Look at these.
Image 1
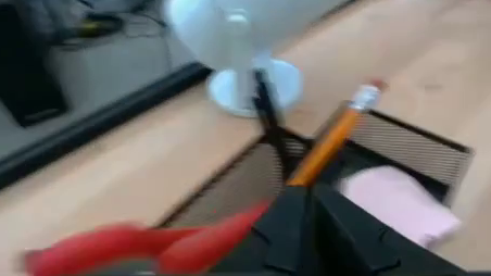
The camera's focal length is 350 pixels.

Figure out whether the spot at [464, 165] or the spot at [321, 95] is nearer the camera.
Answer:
The spot at [464, 165].
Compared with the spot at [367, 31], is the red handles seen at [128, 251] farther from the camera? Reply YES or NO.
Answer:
NO.
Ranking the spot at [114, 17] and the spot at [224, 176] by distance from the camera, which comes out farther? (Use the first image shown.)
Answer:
The spot at [114, 17].
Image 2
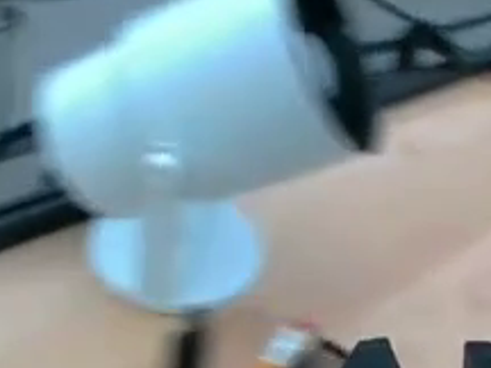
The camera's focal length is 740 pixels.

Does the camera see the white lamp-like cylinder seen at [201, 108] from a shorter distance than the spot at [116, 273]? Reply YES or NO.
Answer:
YES.
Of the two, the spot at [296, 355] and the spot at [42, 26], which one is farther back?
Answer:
The spot at [42, 26].
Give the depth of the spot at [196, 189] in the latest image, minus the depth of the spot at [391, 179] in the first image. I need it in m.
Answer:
0.093 metres.
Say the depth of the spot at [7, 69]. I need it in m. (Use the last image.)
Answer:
2.413 metres.
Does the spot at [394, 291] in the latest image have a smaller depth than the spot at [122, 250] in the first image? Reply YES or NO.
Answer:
NO.
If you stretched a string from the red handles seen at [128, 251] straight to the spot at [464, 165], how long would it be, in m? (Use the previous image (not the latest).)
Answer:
0.281 metres.
